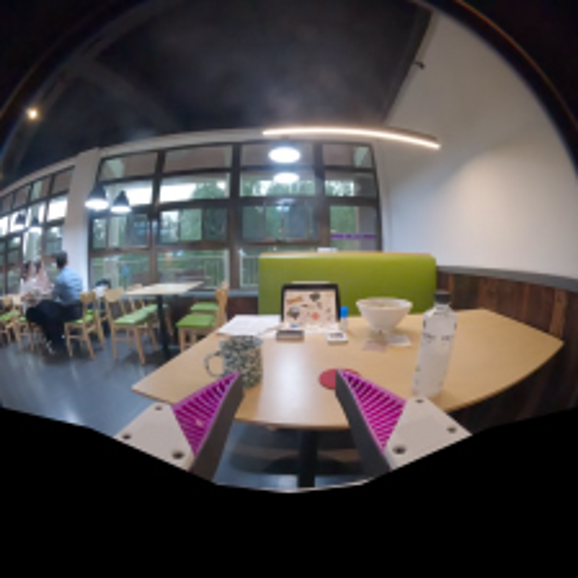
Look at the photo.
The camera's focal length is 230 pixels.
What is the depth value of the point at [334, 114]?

7.0 feet

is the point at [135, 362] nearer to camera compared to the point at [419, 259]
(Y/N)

N

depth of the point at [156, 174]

8.5 feet

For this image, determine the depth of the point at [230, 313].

9.5 feet

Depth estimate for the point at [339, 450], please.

3.0 feet

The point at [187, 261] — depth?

9.5 feet

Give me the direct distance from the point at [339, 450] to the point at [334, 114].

10.6 feet

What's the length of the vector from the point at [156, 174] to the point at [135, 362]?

8.6 feet

